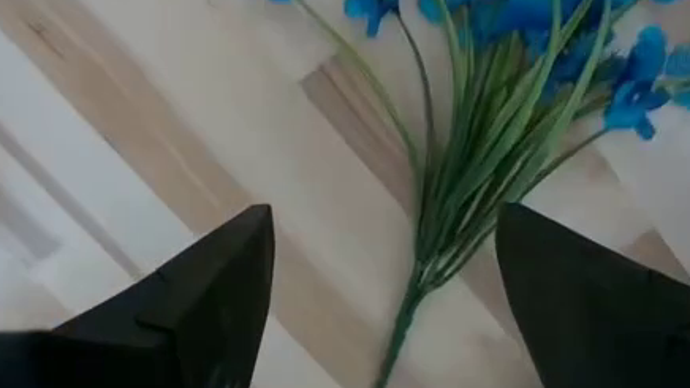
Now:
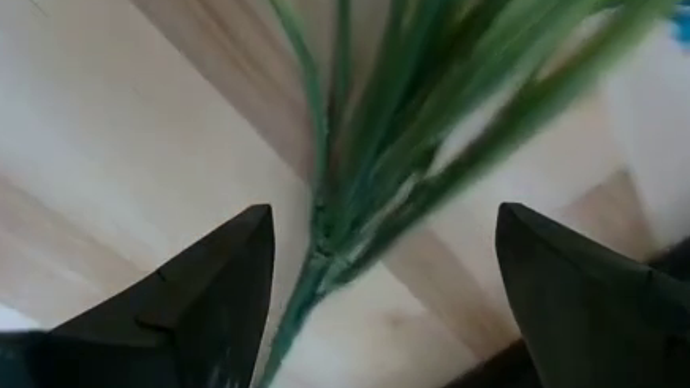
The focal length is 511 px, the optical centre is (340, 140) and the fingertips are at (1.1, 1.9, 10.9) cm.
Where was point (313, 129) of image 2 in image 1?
[416, 187]
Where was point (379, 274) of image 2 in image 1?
[465, 294]
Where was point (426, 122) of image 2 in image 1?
[470, 177]
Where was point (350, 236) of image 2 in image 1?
[436, 250]
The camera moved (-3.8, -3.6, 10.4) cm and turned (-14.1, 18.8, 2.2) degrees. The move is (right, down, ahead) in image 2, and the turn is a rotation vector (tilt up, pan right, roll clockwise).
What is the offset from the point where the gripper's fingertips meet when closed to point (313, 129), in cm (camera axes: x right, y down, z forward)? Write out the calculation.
In image 1: (416, 187)
Lens distortion: small
With the camera's turn undone = (416, 187) rotated by (14.1, -18.8, -2.2) degrees = (245, 60)
Parallax in y = 60 − 129 = -69 px
Pixels from centre = 60 − 140 = -80 px
Depth = (focal length × move down − pixels from centre × move ahead) / parallax = (511 × (-3.6) − (-80) × 10.4) / (-69) = (-1839.6 − (-832)) / (-69) = -1007.6 / (-69) = 14.6 cm
Right of the camera = (x − centre x) × depth / focal length = (313 − 340) × 14.6 / 511 = -0.8 cm
Down from the camera = (y − centre y) × depth / focal length = (129 − 140) × 14.6 / 511 = -0.3 cm
Offset = (right, down, depth) − fingertips = (-0.8, -0.3, 14.6) − (1.1, 1.9, 10.9) = (-1.9, -2.2, 3.7) cm
Between the fingers? no
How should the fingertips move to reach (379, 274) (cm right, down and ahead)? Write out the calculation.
In image 1: (465, 294)
Lens distortion: small
With the camera's turn undone = (465, 294) rotated by (14.1, -18.8, -2.2) degrees = (296, 159)
Parallax in y = 159 − 274 = -115 px
Pixels from centre = 159 − 140 = 19 px
Depth = (focal length × move down − pixels from centre × move ahead) / parallax = (511 × (-3.6) − 19 × 10.4) / (-115) = (-1839.6 − 197.6) / (-115) = -2037.2 / (-115) = 17.7 cm
Right of the camera = (x − centre x) × depth / focal length = (379 − 340) × 17.7 / 511 = 1.4 cm
Down from the camera = (y − centre y) × depth / focal length = (274 − 140) × 17.7 / 511 = 4.6 cm
Offset = (right, down, depth) − fingertips = (1.4, 4.6, 17.7) − (1.1, 1.9, 10.9) = (0.3, 2.7, 6.8) cm
Between the fingers? no
